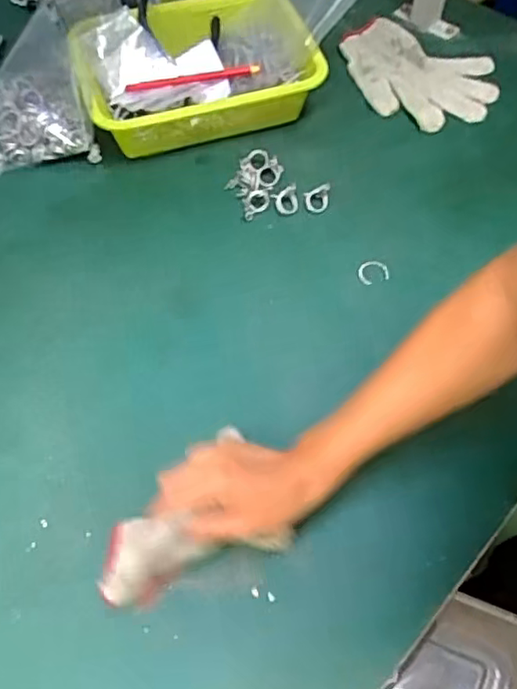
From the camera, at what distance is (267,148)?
2.377 ft

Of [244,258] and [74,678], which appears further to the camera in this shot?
[244,258]

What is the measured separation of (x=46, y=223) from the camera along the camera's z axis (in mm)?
692

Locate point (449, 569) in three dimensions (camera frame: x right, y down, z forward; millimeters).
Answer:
(154, 182, 499)

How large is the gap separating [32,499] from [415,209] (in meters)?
0.497

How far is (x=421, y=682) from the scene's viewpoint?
52.0 cm

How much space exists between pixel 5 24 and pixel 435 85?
23.68 inches

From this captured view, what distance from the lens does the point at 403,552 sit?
510 mm

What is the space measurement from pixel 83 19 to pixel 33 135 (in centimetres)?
15.5

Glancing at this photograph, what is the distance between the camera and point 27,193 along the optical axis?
711 millimetres

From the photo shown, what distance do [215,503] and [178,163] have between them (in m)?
0.436

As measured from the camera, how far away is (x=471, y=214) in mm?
694

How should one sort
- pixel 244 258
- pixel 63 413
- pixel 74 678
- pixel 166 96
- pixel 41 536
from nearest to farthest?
pixel 74 678
pixel 41 536
pixel 63 413
pixel 244 258
pixel 166 96

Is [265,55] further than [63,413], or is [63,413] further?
[265,55]

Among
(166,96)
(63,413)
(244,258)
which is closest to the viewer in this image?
(63,413)

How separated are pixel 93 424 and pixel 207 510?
0.549 feet

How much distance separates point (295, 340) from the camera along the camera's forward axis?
60.5cm

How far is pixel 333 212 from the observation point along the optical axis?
68.4 cm

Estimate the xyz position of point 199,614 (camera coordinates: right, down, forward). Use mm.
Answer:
(-46, 208, 471)

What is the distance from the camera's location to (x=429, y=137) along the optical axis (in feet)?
2.469

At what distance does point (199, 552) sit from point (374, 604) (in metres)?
0.145

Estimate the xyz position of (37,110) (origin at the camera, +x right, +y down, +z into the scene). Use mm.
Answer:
(-256, -270, 718)
